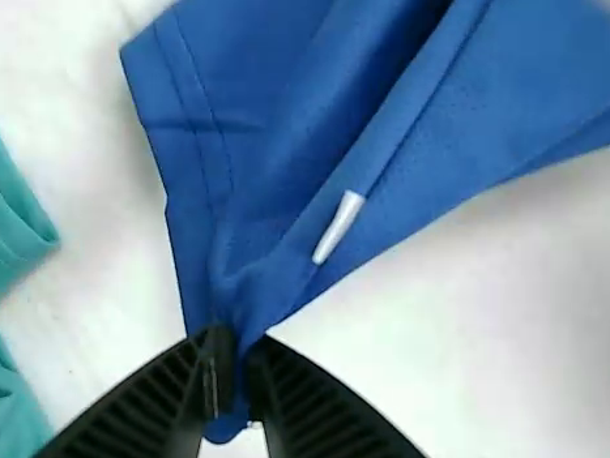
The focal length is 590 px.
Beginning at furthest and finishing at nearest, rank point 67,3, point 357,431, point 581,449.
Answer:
1. point 581,449
2. point 67,3
3. point 357,431

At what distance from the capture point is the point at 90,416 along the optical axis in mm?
95

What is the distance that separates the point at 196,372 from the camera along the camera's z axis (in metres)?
0.11

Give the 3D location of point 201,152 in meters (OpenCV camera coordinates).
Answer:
(-0.032, -0.024, 0.184)

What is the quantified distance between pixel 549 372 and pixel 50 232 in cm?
18.6

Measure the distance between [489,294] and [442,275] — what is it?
0.02m

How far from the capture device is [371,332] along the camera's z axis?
0.22 metres

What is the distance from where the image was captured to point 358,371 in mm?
220

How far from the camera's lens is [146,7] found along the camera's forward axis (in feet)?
0.62

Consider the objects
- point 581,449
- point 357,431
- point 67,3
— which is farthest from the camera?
point 581,449

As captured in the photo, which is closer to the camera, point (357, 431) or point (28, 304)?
point (357, 431)

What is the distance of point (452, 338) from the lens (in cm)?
21.6

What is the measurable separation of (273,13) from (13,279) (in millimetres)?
126

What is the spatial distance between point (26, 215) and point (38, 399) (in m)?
0.08

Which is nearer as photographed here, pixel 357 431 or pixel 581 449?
pixel 357 431

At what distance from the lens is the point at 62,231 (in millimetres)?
207

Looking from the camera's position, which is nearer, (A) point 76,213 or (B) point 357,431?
(B) point 357,431

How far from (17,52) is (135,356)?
0.373 feet

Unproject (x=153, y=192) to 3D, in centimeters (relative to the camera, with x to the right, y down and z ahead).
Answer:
(-5.3, -1.3, 20.3)

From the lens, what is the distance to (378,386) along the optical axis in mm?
221

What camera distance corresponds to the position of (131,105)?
0.643ft

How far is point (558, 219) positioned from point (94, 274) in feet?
0.54

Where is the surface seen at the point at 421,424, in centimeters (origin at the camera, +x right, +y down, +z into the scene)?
(4.4, 7.5, 22.5)
